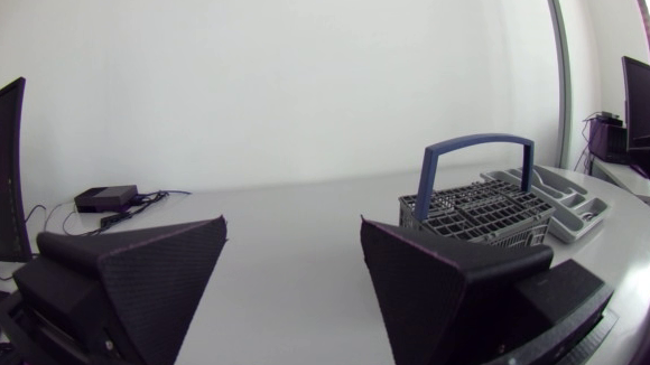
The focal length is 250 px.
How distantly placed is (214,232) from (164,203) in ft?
2.457

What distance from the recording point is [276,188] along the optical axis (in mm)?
786

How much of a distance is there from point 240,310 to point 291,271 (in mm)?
115

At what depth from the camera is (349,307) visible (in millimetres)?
319

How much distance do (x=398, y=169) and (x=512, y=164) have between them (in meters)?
0.638

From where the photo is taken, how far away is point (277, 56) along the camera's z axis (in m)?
0.681

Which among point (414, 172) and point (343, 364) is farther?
point (414, 172)

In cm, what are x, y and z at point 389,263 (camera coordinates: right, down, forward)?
(2.1, 2.6, 7.6)

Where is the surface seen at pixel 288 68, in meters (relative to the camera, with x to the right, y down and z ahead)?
(-0.106, -0.338, 0.698)

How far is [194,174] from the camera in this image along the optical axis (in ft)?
2.462

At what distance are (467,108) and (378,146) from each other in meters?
0.405

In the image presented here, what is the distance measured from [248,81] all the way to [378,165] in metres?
0.497

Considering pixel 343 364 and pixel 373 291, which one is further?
pixel 373 291

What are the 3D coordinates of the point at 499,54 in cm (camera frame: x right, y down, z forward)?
(75.1, -51.1, 78.4)

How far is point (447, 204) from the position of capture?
0.327 m

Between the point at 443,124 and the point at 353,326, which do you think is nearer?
the point at 353,326

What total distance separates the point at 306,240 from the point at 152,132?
0.619m

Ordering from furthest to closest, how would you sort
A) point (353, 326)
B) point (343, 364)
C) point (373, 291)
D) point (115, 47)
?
point (115, 47) → point (373, 291) → point (353, 326) → point (343, 364)

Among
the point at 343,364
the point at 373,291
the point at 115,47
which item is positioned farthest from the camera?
the point at 115,47

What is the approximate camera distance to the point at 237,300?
0.330 metres

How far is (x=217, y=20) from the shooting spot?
61.0 cm

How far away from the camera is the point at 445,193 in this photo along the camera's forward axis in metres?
0.363

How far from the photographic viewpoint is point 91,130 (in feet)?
2.053
